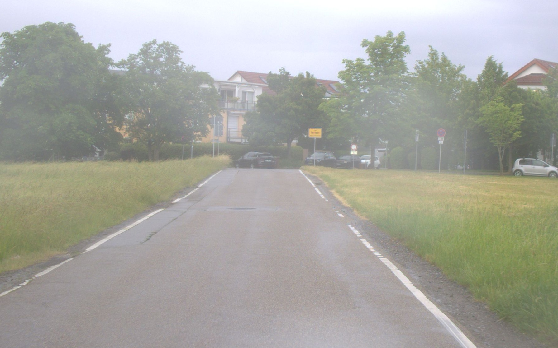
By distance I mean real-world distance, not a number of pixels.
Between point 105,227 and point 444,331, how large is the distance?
12.5 meters

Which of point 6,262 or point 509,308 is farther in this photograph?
point 6,262

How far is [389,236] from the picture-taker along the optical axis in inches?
772

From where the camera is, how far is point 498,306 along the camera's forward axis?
10.8 m

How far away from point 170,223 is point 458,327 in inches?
510

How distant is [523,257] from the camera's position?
505 inches

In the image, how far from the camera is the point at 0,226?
14.4 meters

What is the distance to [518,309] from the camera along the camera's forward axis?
989 cm

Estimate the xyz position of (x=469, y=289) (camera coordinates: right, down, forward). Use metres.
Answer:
(2.24, 1.35, 12.50)

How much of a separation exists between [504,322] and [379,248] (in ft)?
24.4

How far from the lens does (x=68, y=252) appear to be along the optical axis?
55.0ft

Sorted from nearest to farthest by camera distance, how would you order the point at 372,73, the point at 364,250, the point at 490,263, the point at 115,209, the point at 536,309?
the point at 536,309, the point at 490,263, the point at 364,250, the point at 115,209, the point at 372,73

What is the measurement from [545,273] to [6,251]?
313 inches

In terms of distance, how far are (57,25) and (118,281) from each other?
6737 cm

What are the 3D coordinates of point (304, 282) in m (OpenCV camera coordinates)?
(0.30, 1.27, 12.55)

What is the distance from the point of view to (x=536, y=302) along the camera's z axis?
9597mm

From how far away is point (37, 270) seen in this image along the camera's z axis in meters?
14.3

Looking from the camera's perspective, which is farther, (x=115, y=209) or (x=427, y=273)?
(x=115, y=209)

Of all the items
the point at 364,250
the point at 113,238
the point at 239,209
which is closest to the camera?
the point at 364,250

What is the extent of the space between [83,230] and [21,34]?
2415 inches

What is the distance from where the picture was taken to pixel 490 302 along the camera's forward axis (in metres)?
11.3

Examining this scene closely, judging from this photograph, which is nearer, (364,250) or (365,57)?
(364,250)

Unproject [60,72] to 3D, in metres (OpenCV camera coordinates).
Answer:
(-15.89, -7.34, 77.82)
